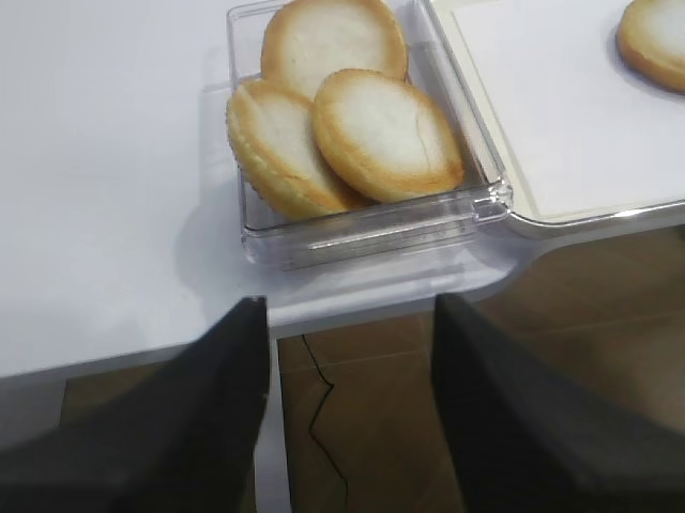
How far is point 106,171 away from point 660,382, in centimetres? 106.2 cm
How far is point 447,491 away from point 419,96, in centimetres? 83.9 cm
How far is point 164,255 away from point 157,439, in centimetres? 25.8 cm
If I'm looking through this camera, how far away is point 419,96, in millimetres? 310 mm
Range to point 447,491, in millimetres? 937 mm
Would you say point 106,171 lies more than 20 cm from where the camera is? Yes
